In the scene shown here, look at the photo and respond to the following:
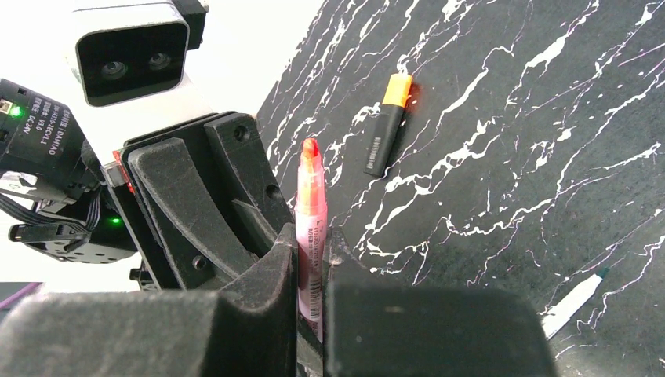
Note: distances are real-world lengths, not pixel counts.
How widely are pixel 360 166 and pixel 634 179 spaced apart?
0.23m

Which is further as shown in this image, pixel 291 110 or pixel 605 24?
pixel 291 110

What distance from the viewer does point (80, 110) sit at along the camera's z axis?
14.1 cm

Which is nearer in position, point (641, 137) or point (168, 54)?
point (168, 54)

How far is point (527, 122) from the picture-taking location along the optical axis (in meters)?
0.25

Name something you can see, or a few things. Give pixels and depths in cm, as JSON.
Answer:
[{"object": "short black marker", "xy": [386, 126], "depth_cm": 34.1}]

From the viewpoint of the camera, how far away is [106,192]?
22.5 cm

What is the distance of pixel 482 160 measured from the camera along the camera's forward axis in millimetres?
270

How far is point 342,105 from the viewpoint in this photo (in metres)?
0.43

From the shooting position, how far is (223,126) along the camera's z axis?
15.7cm

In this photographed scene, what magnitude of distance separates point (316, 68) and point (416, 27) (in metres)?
0.18

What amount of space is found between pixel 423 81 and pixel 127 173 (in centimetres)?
28.2

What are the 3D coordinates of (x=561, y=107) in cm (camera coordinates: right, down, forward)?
(16.0, -5.9, 23.5)

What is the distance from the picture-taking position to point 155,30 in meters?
0.13

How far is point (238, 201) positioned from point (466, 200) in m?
0.19

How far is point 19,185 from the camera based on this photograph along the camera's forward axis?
0.18m

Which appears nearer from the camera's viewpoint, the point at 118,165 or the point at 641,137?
the point at 118,165

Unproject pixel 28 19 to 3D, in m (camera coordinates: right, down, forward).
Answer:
(-0.412, -0.234, 0.456)
